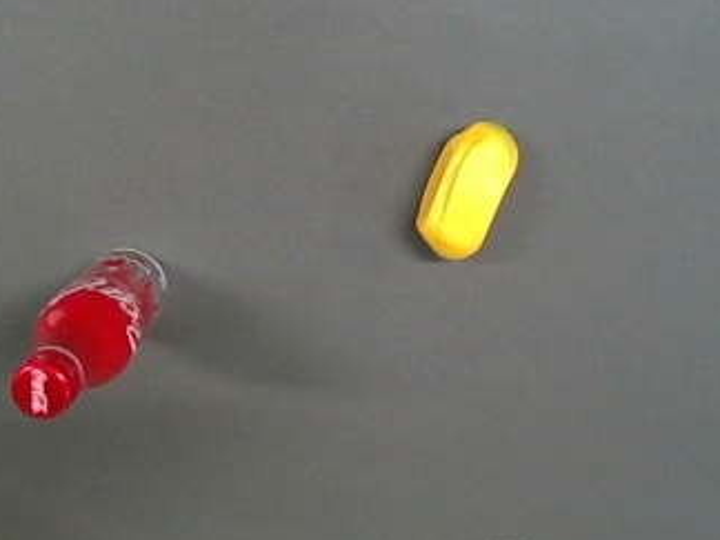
Input: How long would a straight line from the spot at pixel <701, 525> to the spot at pixel <636, 296> be (m)?
Output: 0.172
Input: How long would a straight line from the spot at pixel <716, 114> to the spot at pixel <432, 281> be (m)?
Output: 0.200
Input: How long would a straight line from the spot at pixel <525, 250> to the spot at pixel <258, 32> be (m)?
Output: 0.213
Input: Could you check if the spot at pixel <432, 281> is closer to the camera than 1 m? Write 1 for yes and 0 for no.
Output: 1
Input: From where this photo was taken, how far away is the spot at pixel <525, 250> (m)?
Output: 0.550
Input: How far does the camera sit from the spot at pixel <636, 296> (m)?
Output: 0.564
Input: Estimate the camera's range to the spot at pixel <701, 525>. In m, please.
Output: 0.606
Input: Looking at this photo, what's the depth of the spot at pixel <716, 114> (m)?
Output: 0.542
